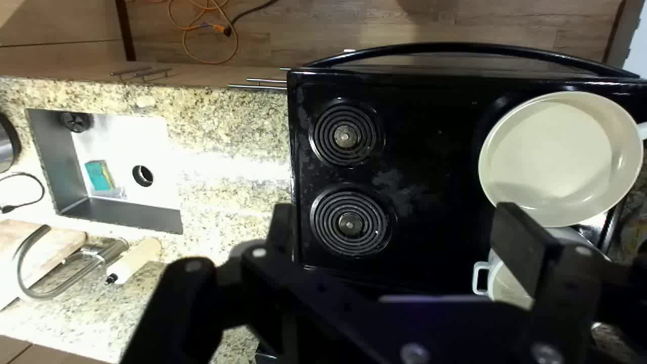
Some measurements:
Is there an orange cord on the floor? Yes, there is.
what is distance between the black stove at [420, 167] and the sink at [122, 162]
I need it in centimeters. 102 cm.
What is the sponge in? The metal sink.
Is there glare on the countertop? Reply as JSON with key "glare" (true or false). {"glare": true}
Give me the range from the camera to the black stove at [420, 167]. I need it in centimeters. 84 cm.
